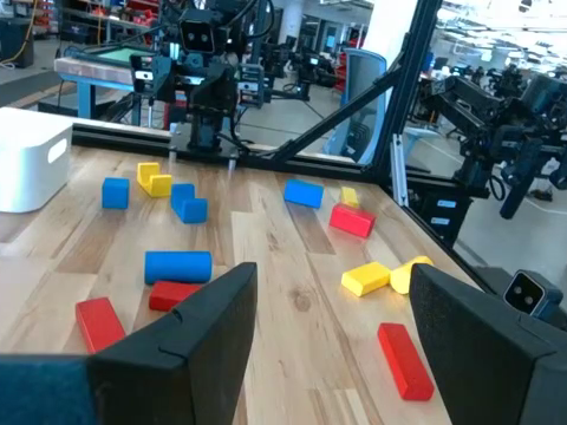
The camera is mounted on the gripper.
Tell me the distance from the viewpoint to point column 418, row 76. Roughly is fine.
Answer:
Close to 709 mm.
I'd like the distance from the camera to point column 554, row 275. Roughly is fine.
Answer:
2513 mm.
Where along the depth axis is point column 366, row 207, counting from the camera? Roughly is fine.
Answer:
Point column 366, row 207 sits about 679 mm away.
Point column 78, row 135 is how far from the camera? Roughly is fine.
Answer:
It's about 703 mm away.
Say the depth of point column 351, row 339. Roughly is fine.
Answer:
Approximately 354 mm.
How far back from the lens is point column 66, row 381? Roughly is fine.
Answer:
35 mm.
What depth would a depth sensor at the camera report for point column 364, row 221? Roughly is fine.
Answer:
Somewhere near 557 mm.
